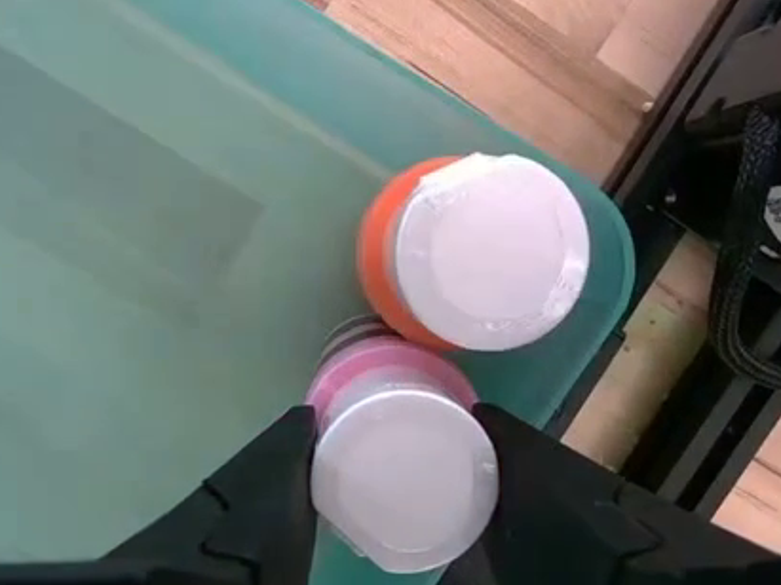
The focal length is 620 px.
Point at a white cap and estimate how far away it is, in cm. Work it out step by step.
Position in the image: (493, 228)
Edge pixels: (396, 248), (588, 257)
Span in pixels = √((588 − 396)² + (257 − 248)²) = 192 px
Actual span ≈ 2.6 cm
Depth = focal length × actual span / span in pixels = 620 × 2.6 / 192 = 8.4 cm
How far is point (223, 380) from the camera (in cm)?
18.6
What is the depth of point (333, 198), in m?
0.181
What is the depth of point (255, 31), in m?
0.174
